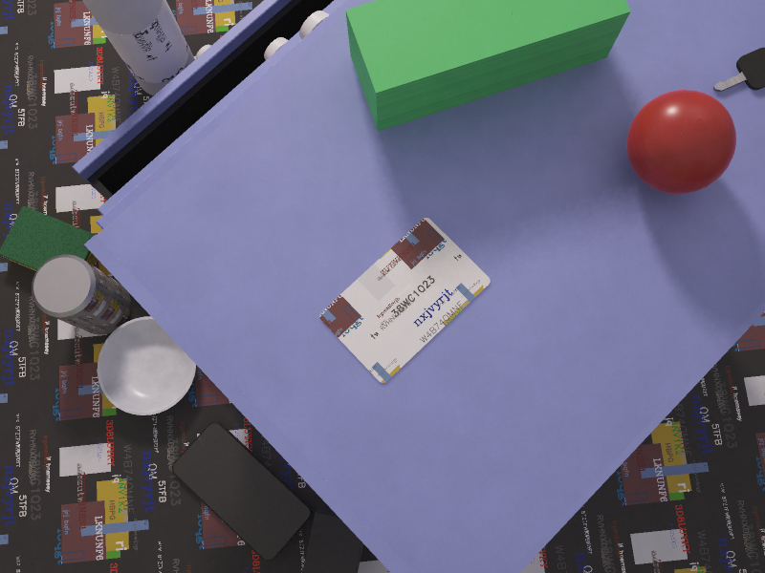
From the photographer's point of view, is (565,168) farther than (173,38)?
No

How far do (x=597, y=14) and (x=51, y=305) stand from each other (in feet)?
2.007

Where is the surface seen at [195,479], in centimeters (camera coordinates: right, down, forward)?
(-20.6, 21.3, 88.7)

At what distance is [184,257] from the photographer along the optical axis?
0.465 meters

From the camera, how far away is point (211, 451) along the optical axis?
2.930 ft

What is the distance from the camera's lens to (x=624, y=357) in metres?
0.449

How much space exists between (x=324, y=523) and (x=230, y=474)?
0.487ft

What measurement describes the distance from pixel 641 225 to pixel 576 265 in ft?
0.148

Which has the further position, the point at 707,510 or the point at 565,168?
the point at 707,510

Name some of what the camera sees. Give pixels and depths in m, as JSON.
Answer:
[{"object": "bowl", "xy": [143, 368], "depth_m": 0.918}, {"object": "phone", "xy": [242, 491], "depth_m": 0.883}]

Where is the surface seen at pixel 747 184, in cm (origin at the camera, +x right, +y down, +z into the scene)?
(21.2, -5.9, 46.9)

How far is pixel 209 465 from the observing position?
0.890 m

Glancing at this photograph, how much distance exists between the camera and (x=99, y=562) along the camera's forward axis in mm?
877

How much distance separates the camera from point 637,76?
0.485 meters

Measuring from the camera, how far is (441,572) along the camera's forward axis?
1.397 feet

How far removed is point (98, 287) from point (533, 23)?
56.1cm

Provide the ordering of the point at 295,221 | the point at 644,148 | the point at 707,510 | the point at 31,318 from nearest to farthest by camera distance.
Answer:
the point at 644,148, the point at 295,221, the point at 707,510, the point at 31,318

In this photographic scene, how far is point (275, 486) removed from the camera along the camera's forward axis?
88.4cm
